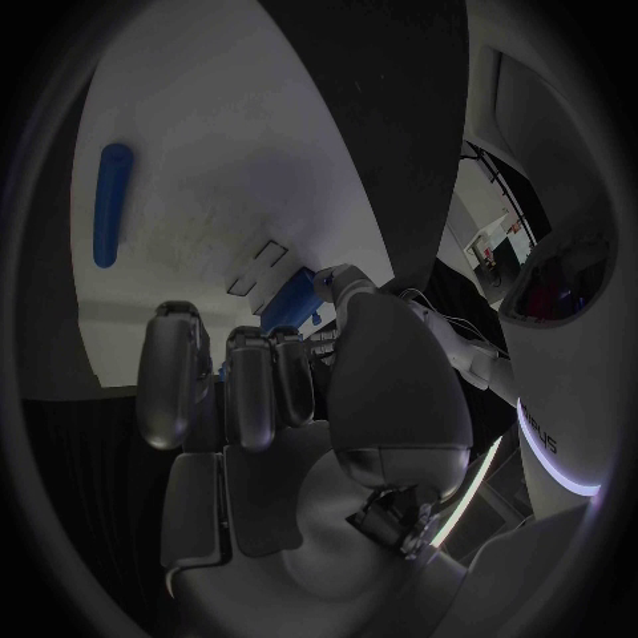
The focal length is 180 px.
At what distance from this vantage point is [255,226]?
107 mm

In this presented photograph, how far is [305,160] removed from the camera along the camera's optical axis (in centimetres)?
8.4

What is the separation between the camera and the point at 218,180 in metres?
0.072

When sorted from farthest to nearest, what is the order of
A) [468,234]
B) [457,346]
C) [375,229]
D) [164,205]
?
[468,234], [457,346], [375,229], [164,205]

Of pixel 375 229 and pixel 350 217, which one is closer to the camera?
pixel 350 217

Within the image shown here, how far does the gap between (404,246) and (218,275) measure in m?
0.229

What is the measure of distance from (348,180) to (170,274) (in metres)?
0.134

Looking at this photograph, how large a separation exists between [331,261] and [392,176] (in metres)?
0.087

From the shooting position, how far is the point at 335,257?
0.576ft

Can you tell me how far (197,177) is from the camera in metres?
0.065

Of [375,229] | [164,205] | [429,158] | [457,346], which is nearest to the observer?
[164,205]

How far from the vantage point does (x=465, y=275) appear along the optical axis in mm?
1084

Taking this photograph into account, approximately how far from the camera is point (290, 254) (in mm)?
141

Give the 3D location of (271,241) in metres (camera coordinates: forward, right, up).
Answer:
(0.113, -0.029, 0.042)

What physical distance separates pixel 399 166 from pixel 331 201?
0.196 feet

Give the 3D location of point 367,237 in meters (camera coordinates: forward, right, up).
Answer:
(0.170, 0.053, 0.066)

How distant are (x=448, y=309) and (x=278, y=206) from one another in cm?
134.0

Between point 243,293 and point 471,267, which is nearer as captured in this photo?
point 243,293

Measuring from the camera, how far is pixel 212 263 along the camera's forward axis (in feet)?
0.372

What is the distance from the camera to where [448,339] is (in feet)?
1.343

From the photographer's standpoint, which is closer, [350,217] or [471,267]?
[350,217]

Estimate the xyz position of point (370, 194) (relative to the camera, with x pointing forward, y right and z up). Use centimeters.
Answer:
(12.4, 4.4, 7.8)

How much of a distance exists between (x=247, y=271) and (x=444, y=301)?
4.464 ft
